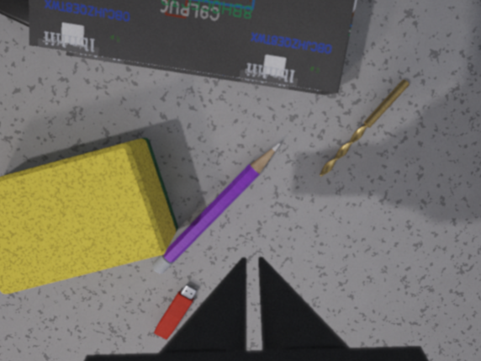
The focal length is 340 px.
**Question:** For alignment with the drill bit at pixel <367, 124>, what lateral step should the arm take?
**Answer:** 6.5 centimeters to the right.

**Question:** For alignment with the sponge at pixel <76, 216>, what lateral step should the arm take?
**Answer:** 8.6 centimeters to the left.

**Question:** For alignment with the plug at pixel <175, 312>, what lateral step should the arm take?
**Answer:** 4.8 centimeters to the left.

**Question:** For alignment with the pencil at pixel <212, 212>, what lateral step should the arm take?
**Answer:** 2.2 centimeters to the left.

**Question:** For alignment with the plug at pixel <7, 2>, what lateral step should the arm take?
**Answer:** 12.0 centimeters to the left.

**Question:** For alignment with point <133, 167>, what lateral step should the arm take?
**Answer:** 5.7 centimeters to the left.

